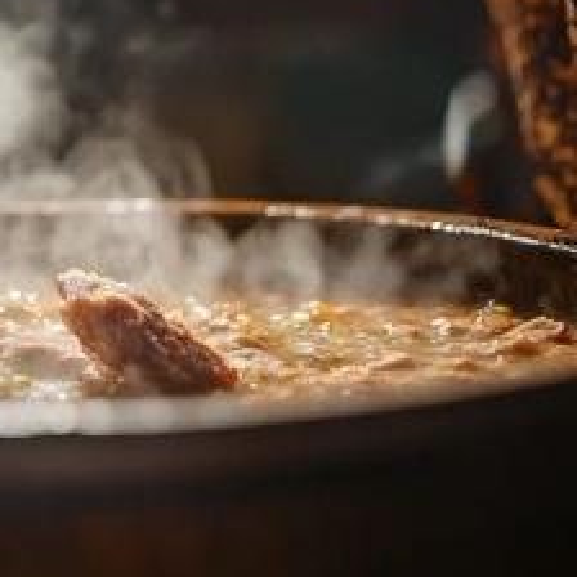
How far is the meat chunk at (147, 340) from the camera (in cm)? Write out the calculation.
Edge pixels: (63, 273), (225, 391)
Real size ≈ 5.3 cm
Size in pixels = √((225 - 63)² + (391 - 273)²) = 200 px
Focal length ≈ 2900 px
Distance = focal length × real size / size in pixels = 2900 × 5.3 / 200 = 76.8 cm
